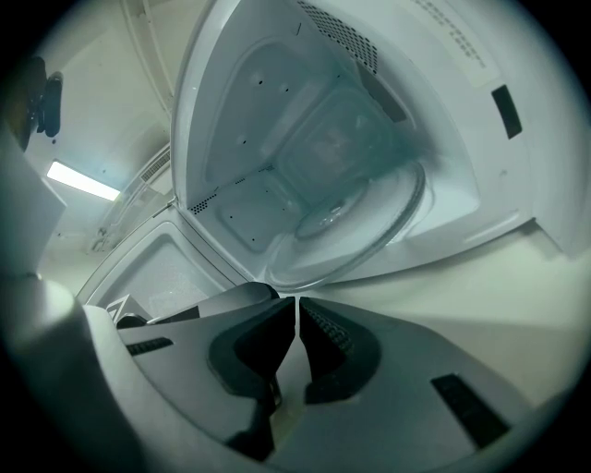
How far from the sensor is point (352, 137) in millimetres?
240

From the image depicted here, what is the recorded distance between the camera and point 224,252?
21.6cm

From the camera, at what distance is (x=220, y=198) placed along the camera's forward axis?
0.797 feet

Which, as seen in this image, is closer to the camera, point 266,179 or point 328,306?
point 328,306

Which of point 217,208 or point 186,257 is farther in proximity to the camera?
point 217,208

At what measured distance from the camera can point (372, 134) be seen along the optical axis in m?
0.22

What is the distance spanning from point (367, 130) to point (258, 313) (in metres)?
0.33

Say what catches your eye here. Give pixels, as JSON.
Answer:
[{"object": "clear round glass turntable plate", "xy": [359, 210]}]

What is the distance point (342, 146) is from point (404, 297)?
29.4 cm

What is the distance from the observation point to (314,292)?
17.1 centimetres

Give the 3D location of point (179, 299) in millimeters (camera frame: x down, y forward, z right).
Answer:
(103, 164, -183)

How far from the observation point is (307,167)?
33.2cm

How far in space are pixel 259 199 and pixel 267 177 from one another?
0.234 feet

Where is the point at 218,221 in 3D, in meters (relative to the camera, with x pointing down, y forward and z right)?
(-0.021, 0.227, -0.141)

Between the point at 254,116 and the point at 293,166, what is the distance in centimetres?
18.3

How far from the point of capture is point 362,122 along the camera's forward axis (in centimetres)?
21.1

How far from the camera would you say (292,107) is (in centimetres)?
20.8

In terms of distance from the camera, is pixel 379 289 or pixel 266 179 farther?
pixel 266 179
